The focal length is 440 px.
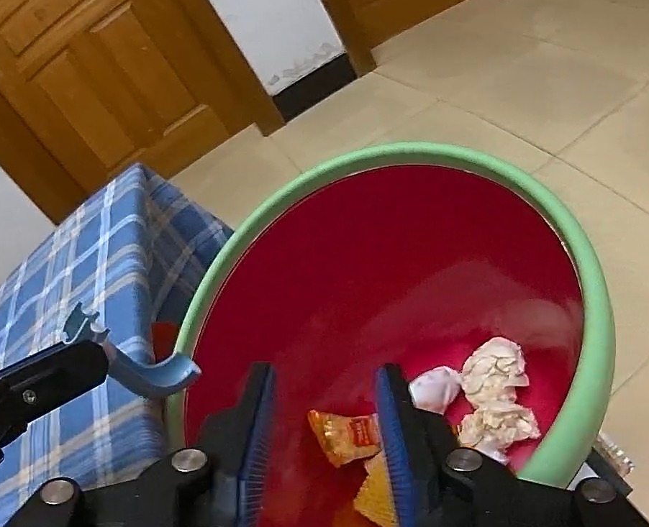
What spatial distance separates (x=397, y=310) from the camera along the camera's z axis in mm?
357

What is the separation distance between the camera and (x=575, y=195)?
84.9 cm

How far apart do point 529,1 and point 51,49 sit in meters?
2.02

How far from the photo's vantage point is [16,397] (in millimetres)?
106

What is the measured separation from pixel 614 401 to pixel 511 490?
0.67m

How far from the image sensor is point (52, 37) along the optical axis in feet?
4.33

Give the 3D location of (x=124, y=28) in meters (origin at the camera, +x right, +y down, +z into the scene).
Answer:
(-0.773, -0.905, 1.419)

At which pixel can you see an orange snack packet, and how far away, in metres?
(343, 435), 0.350 metres

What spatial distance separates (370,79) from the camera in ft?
5.35

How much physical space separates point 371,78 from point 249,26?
1.693 feet

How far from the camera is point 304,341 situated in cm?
33.8

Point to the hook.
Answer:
(152,370)

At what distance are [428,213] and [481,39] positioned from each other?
1571mm

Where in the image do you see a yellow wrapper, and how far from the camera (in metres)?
(375, 492), 0.325 metres

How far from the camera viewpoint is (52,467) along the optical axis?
0.676 ft

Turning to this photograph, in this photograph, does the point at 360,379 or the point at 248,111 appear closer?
the point at 360,379

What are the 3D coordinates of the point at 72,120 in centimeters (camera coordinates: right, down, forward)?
(-103.0, -58.2, 153.9)

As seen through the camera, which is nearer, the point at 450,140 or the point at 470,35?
the point at 450,140

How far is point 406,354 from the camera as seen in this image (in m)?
0.39

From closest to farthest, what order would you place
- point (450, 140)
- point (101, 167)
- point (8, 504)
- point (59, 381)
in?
point (59, 381) → point (8, 504) → point (450, 140) → point (101, 167)
